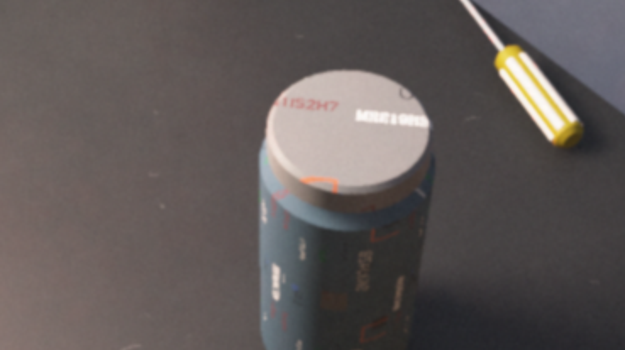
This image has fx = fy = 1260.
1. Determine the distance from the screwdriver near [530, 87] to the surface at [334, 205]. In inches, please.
9.1 inches
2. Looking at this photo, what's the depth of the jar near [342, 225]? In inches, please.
18.1 inches
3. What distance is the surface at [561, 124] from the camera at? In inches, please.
25.0 inches
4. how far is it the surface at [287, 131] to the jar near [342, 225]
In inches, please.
1.6 inches
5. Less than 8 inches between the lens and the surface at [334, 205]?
no
